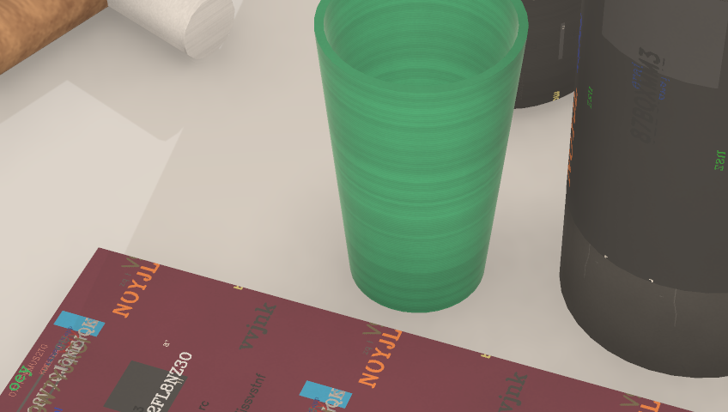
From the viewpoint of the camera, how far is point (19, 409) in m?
0.663

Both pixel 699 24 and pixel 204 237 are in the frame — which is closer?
pixel 699 24

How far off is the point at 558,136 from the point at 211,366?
0.564ft

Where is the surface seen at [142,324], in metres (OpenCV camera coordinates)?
(-0.072, 0.039, 0.689)

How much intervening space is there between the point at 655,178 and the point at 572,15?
13.3 centimetres

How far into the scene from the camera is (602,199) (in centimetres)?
65.8

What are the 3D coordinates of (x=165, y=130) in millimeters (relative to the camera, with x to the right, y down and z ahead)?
(-73, -28, 776)

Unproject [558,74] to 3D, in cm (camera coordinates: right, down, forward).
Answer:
(7.1, -4.8, 76.9)

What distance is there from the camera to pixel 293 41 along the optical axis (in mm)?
812

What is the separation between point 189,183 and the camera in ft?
2.480

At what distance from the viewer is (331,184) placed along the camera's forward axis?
755 mm

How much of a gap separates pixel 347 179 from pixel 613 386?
0.359 ft

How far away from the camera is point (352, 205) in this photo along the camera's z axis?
2.244 ft

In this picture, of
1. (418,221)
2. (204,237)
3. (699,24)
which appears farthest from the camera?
(204,237)

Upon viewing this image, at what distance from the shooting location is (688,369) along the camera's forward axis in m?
0.686

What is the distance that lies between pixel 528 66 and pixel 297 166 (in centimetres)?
9.1

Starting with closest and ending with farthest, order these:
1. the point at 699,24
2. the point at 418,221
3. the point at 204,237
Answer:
the point at 699,24 < the point at 418,221 < the point at 204,237

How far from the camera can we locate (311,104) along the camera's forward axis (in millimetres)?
786

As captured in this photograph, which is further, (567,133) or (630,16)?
(567,133)

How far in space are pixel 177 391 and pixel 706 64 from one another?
7.75 inches

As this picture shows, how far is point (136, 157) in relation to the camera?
76.6 centimetres

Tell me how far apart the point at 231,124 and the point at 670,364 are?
0.192 meters
